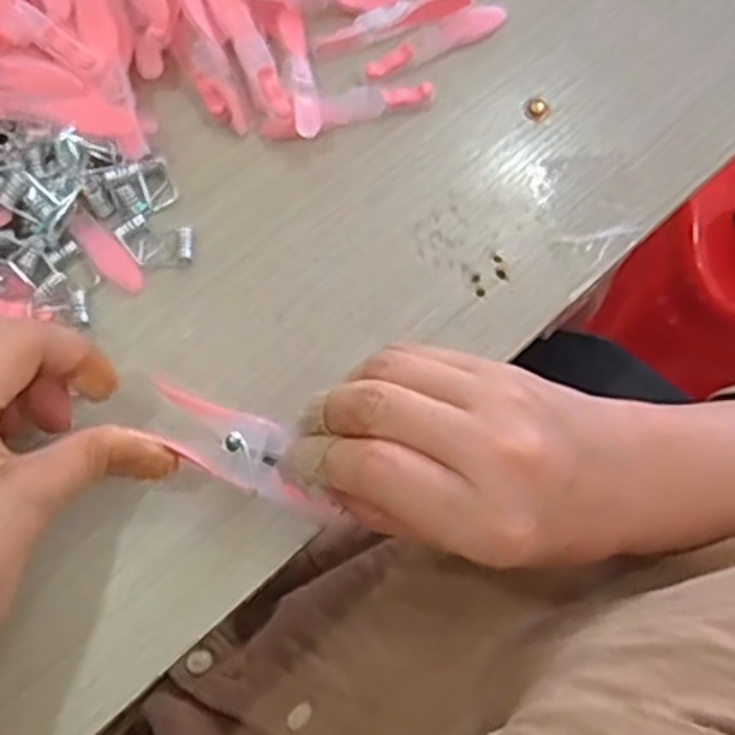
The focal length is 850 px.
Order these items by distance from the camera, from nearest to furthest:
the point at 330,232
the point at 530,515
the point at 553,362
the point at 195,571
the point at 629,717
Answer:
the point at 629,717
the point at 530,515
the point at 195,571
the point at 330,232
the point at 553,362

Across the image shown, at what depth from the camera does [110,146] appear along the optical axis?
1.094ft

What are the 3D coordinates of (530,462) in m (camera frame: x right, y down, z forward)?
(0.049, 0.028, 0.262)

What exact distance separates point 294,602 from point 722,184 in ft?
1.646

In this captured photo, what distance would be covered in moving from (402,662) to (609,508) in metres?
0.123

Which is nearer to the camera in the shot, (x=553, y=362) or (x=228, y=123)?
(x=228, y=123)

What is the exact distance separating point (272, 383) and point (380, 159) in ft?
0.352

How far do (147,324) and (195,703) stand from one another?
0.577ft

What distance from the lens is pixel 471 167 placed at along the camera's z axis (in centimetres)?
35.5

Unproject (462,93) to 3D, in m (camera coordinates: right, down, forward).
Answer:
(0.042, -0.122, 0.366)

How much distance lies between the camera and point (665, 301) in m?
0.688

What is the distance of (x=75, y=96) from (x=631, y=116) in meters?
0.236

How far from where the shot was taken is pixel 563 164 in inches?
14.00

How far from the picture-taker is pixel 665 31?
0.381 m

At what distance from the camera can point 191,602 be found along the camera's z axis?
0.311m

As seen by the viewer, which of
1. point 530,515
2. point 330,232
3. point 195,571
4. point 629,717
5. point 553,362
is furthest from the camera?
point 553,362

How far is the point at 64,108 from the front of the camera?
32.9cm

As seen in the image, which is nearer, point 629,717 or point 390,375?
point 629,717

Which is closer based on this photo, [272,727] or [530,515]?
[530,515]

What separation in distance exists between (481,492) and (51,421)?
0.494 feet

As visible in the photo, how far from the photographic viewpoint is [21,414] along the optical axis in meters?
0.301

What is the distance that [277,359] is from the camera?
0.332 meters

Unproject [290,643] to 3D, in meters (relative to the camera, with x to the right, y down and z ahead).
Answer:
(-0.034, 0.119, 0.389)
